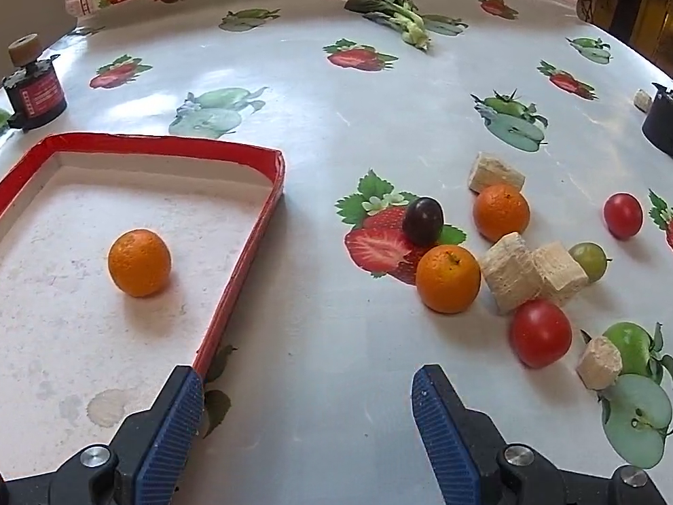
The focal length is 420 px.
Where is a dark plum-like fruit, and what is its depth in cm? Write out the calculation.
Position in the image: (423, 221)
Opposite edges: (422, 197), (422, 246)
Size in the image = 246 - 197 = 49 px
Actual size ~ 2.8 cm
Distance from the camera = focal length * actual size / size in the image = 420 * 2.8 / 49 = 24.0 cm
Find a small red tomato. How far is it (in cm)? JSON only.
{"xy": [540, 332], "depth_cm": 17.7}
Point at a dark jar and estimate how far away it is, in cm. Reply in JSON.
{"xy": [34, 90], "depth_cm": 32.0}
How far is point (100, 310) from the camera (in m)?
0.21
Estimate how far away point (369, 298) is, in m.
0.22
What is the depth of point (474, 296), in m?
0.20
